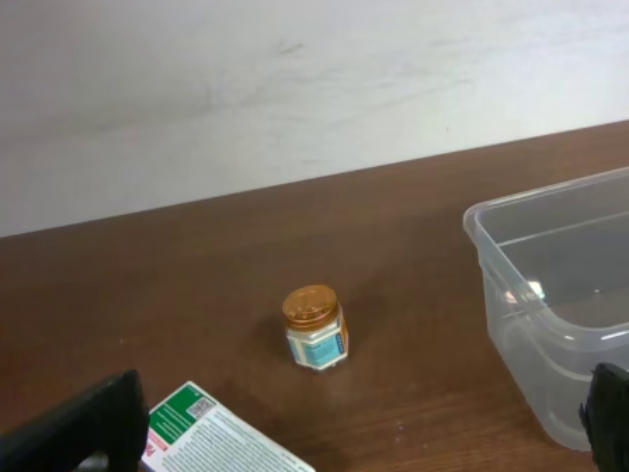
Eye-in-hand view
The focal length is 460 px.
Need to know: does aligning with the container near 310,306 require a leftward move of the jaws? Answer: yes
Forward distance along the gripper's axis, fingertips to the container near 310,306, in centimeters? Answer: about 18.9 centimeters
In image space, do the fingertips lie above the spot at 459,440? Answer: yes
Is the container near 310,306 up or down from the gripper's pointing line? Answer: down
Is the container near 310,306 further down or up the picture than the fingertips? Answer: up
